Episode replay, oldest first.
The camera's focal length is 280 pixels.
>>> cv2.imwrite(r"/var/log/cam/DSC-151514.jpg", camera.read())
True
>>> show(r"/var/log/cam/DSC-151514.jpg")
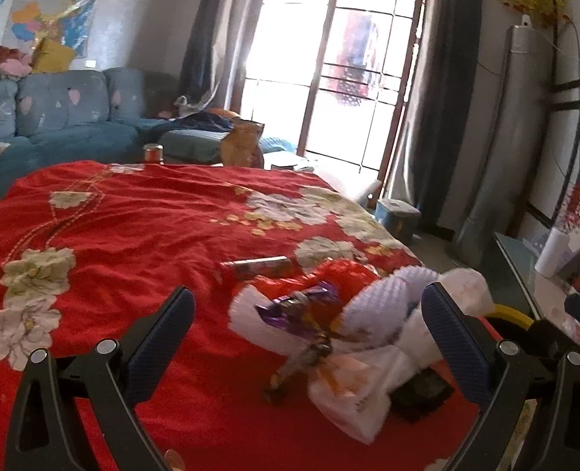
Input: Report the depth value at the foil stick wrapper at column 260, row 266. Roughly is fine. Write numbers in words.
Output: thirty-three centimetres
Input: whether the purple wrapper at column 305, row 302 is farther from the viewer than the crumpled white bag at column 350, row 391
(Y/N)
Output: Y
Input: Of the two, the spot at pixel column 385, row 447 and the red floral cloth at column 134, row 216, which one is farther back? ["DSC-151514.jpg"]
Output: the red floral cloth at column 134, row 216
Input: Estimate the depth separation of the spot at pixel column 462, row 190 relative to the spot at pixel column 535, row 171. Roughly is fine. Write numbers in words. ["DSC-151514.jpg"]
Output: forty-nine centimetres
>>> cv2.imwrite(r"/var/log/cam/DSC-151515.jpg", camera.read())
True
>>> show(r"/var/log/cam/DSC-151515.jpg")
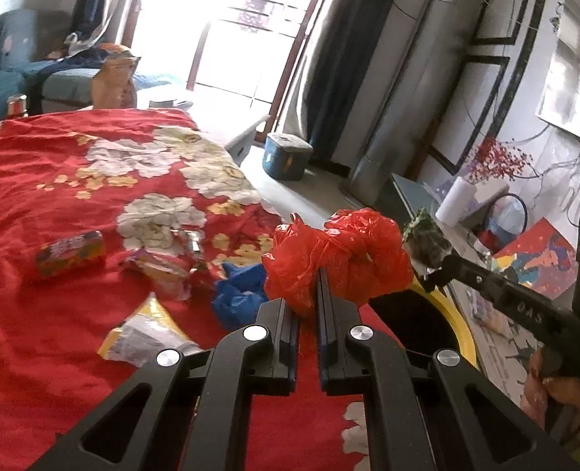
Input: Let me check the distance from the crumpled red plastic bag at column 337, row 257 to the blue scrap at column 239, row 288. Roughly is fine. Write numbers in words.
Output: fourteen centimetres
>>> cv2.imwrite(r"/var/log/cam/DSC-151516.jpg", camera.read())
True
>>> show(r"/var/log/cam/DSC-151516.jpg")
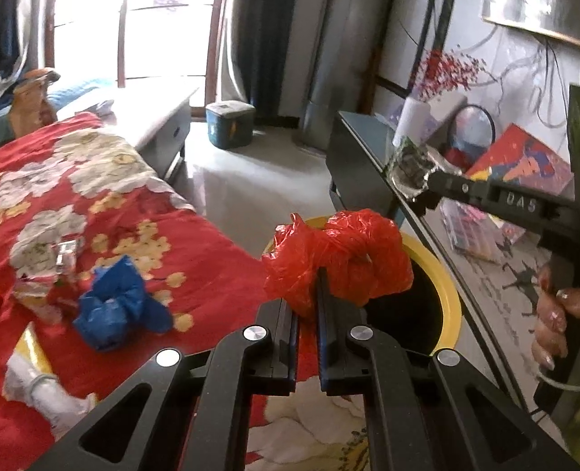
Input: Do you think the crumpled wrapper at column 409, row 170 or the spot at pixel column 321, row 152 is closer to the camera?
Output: the crumpled wrapper at column 409, row 170
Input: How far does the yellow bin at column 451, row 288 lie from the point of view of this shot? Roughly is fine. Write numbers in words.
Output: thirty-four centimetres
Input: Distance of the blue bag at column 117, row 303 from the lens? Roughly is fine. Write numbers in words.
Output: seventeen centimetres
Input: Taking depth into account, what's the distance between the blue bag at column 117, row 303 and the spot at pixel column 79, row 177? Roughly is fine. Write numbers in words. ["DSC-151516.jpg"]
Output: twenty-four centimetres
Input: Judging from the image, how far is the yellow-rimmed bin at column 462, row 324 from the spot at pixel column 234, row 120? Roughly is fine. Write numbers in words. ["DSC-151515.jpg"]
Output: one hundred twenty-one centimetres
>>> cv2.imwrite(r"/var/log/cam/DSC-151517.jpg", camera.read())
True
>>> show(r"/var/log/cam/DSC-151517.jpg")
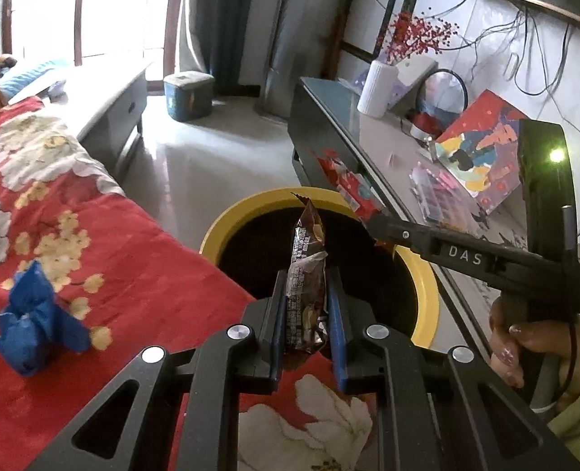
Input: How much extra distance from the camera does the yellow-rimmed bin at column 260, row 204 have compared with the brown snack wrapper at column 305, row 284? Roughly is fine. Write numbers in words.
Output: twenty-four centimetres
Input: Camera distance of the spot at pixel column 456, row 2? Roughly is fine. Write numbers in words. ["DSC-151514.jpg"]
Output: one hundred twenty-two centimetres
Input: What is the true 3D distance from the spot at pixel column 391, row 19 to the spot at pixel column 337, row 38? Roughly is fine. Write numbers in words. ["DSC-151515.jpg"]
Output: forty-six centimetres
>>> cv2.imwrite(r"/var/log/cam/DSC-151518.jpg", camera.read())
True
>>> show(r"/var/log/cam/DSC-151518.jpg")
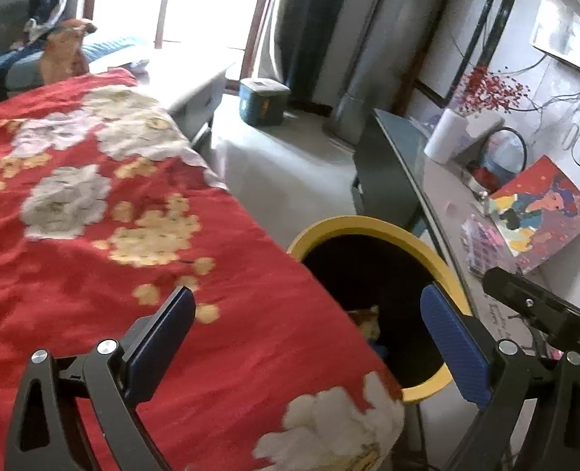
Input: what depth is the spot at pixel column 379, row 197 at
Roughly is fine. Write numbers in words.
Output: ninety-eight centimetres
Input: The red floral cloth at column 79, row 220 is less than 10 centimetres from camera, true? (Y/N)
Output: N
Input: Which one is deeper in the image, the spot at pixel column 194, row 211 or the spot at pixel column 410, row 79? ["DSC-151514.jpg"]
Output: the spot at pixel column 410, row 79
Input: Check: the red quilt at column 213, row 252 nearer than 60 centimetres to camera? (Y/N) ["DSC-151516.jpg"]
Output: Y
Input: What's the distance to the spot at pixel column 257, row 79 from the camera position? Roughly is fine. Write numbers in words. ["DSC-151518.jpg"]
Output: one hundred sixty-four centimetres
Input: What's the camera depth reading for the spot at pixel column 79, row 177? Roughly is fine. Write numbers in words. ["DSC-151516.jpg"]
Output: twenty-nine centimetres
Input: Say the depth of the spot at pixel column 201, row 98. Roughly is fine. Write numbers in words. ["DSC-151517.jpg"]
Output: one hundred forty-four centimetres
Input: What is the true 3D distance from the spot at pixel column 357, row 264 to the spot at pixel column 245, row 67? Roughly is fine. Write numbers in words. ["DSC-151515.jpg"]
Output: two hundred thirty-seven centimetres
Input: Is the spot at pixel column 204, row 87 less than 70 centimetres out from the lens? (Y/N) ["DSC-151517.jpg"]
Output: N
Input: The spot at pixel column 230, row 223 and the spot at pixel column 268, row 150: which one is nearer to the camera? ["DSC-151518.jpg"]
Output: the spot at pixel column 230, row 223
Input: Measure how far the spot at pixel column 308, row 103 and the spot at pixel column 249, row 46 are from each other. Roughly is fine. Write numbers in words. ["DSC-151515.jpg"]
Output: eighty centimetres
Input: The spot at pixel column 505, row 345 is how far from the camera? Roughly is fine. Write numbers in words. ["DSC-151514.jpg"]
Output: six centimetres
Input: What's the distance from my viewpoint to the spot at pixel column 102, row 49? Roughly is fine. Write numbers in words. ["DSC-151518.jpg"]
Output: one hundred five centimetres
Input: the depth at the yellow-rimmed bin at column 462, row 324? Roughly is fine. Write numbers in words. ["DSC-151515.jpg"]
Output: forty-two centimetres
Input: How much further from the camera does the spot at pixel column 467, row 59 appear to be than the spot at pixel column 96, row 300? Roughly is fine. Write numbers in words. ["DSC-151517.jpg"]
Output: forty-nine centimetres
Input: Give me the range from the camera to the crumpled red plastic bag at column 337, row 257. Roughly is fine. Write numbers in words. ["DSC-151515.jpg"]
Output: thirteen centimetres
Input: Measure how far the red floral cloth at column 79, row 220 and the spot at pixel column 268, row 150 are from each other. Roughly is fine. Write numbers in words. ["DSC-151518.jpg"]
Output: one hundred thirty-five centimetres
